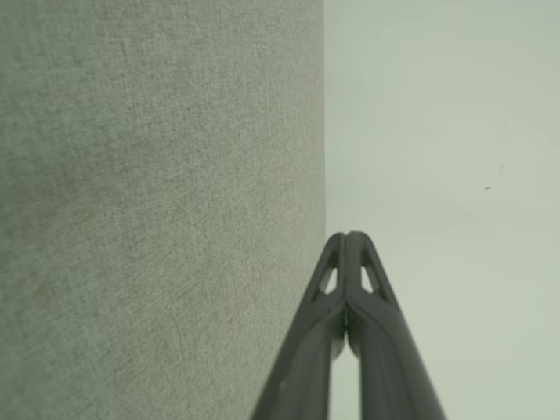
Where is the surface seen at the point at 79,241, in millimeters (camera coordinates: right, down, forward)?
(-58, 10, 119)

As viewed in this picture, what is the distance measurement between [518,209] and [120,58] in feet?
1.613

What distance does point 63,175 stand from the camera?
112 millimetres

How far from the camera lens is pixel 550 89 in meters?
0.423

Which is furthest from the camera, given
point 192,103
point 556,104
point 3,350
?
point 556,104

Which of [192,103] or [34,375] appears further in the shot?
[192,103]

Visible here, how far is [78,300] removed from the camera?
11.8 cm

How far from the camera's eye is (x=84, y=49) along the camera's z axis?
11.4 centimetres

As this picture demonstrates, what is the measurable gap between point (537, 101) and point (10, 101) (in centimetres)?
51.4

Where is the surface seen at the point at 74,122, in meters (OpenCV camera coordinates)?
(-0.056, -0.024, 0.114)

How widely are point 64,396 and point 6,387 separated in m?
0.020

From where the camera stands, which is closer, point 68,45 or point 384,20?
point 68,45

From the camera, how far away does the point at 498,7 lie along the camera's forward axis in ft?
1.417

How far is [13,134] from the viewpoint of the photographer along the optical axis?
3.93 inches

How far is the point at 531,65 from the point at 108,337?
514mm

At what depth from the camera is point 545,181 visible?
1.442 feet

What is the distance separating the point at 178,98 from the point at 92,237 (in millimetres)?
61

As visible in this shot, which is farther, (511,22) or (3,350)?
(511,22)

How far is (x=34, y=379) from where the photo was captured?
108 millimetres

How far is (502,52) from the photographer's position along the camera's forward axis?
1.434 ft

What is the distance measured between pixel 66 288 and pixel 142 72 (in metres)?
0.072

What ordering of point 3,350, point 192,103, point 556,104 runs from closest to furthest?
point 3,350, point 192,103, point 556,104

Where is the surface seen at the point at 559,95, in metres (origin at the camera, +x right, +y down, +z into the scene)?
(0.336, -0.141, 0.420)
